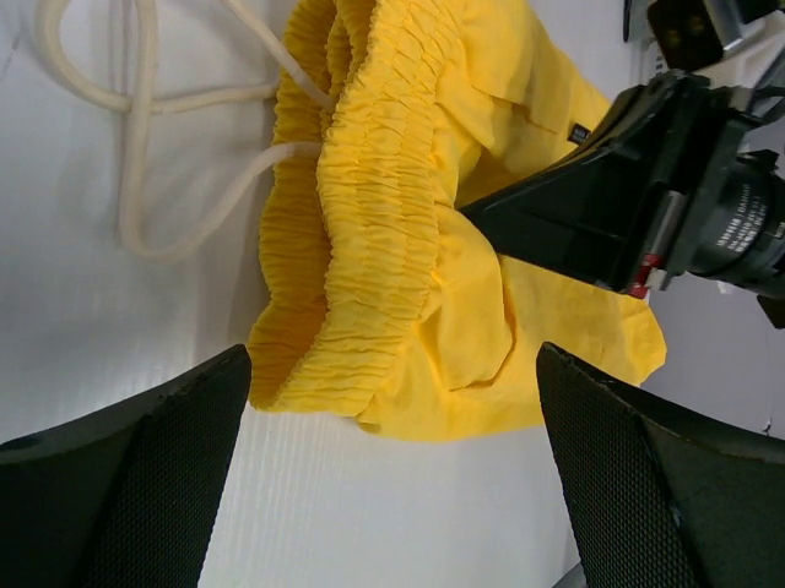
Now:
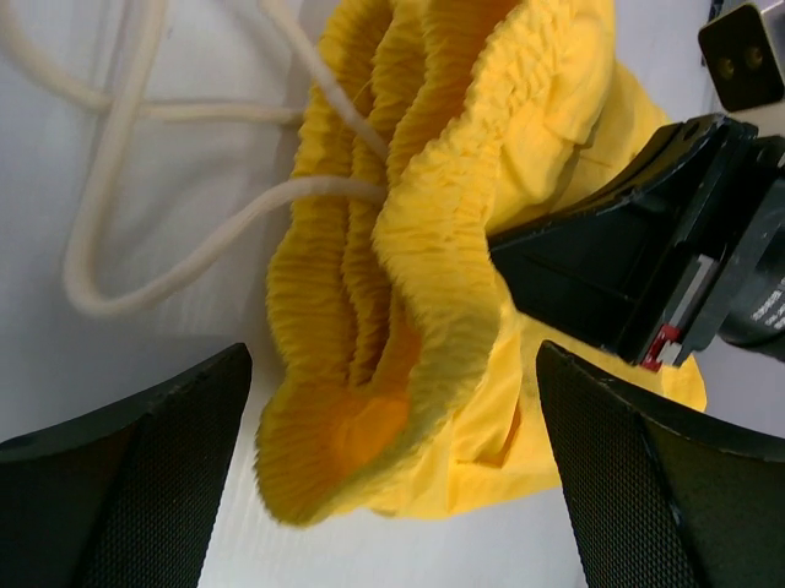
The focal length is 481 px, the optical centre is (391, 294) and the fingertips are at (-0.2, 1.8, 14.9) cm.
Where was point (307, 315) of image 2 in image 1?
[291, 257]
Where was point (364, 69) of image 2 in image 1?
[321, 57]
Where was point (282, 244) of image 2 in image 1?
[269, 199]
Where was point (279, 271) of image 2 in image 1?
[266, 221]
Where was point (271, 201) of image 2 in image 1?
[260, 165]
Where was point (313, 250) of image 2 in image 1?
[293, 204]
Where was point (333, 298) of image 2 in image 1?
[314, 245]
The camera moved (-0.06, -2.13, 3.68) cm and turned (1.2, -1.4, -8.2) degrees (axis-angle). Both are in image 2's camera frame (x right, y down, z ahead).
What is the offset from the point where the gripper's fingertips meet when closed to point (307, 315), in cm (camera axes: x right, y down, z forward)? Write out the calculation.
Match in image 1: (291, 257)
Lens distortion: small
Corrected for the turn = (291, 257) rotated by (-1.2, 1.4, 8.2) degrees = (309, 254)
Disparity in y = 254 − 315 = -61 px
Pixels from centre = 254 − 294 = -40 px
Depth = (focal length × move down − pixels from centre × move ahead) ÷ disparity = (481 × (-2.13) − (-40) × 3.68) ÷ (-61) = (-1024.53 − (-147.2)) ÷ (-61) = -877.33 ÷ (-61) = 14.4 cm
Right of the camera = (x − centre x) × depth ÷ focal length = (307 − 391) × 14.4 ÷ 481 = -2.5 cm
Down from the camera = (y − centre y) × depth ÷ focal length = (315 − 294) × 14.4 ÷ 481 = 0.6 cm
Offset = (right, down, depth) − fingertips = (-2.5, 0.6, 14.4) − (-0.2, 1.8, 14.9) = (-2.3, -1.2, -0.5) cm
Between the fingers? maybe
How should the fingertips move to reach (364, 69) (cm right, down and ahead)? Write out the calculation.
Match in image 1: (321, 57)
Lens distortion: small, but the shift is too small to rely on once the turn is undone
Depth ≈ 15.3 cm
Right of the camera = (x − centre x) × depth ÷ focal length = (364 − 391) × 15.3 ÷ 481 = -0.9 cm
Down from the camera = (y − centre y) × depth ÷ focal length = (69 − 294) × 15.3 ÷ 481 = -7.2 cm
Offset = (right, down, depth) − fingertips = (-0.9, -7.2, 15.3) − (-0.2, 1.8, 14.9) = (-0.7, -9.0, 0.4) cm
Between the fingers? no
